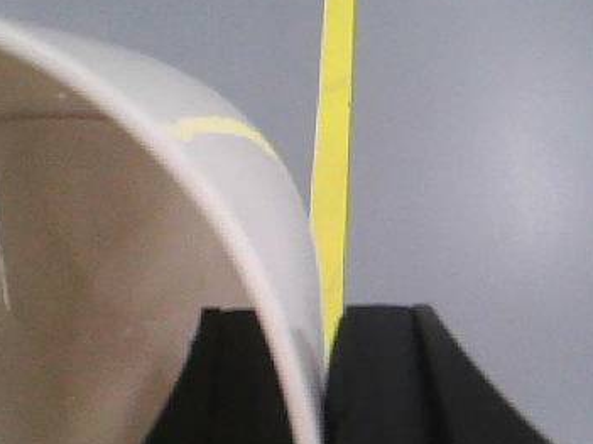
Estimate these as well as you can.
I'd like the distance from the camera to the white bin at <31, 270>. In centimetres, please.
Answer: about 18.6 cm
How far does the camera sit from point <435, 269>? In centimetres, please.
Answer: about 116.5 cm
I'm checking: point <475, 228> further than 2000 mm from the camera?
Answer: no
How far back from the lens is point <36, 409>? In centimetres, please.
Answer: about 18.6 cm
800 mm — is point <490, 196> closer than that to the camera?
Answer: no
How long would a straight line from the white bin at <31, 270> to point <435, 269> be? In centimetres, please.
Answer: about 101.2 cm
